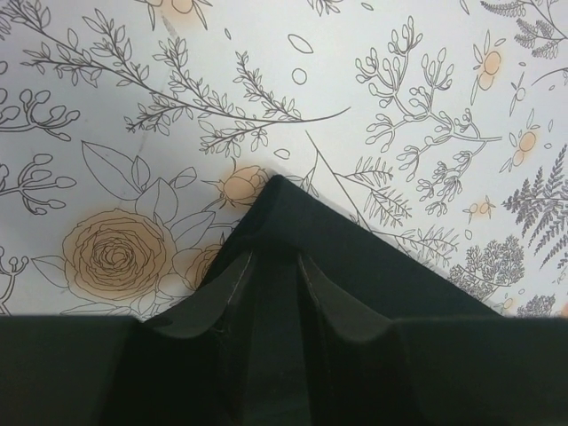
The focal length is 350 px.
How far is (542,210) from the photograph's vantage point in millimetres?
218

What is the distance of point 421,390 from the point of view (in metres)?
0.029

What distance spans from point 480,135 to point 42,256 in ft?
0.663

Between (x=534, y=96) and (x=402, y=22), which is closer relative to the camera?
(x=402, y=22)

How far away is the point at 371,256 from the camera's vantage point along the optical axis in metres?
0.175

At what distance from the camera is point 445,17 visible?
0.144m

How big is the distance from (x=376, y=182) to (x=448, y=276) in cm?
8.9

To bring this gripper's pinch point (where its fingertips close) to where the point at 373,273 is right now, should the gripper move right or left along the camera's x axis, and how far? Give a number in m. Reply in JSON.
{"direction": "right", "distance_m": 0.051}

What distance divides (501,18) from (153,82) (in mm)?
153

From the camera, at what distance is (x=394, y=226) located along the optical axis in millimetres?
178

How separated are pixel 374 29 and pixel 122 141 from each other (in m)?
0.104

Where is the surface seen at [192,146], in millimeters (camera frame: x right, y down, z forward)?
(-31, -26, 128)

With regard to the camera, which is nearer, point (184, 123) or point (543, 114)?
point (184, 123)

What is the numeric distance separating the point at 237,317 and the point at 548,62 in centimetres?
19.8

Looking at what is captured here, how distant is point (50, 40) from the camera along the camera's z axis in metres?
0.102

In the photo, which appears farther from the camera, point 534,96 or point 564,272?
point 564,272

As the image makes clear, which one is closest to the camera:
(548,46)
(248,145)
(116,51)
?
(116,51)

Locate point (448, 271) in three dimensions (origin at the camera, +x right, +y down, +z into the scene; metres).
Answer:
(0.103, 0.033, 0.207)

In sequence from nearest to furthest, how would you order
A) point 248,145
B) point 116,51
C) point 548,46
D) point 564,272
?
1. point 116,51
2. point 248,145
3. point 548,46
4. point 564,272

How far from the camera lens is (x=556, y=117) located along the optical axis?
191 mm

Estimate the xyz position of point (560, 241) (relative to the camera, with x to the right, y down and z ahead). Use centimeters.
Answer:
(19.7, 1.8, 23.9)

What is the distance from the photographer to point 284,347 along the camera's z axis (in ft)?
0.563

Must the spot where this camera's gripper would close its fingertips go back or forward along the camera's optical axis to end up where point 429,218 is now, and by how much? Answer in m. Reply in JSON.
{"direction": "forward", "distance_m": 0.035}

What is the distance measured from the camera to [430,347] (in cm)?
3.1

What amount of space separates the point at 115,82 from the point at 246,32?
0.153 feet

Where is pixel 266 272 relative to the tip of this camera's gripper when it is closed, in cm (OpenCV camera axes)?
(-0.3, 0.7, 0.4)

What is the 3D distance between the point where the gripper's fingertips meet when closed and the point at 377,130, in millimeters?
72
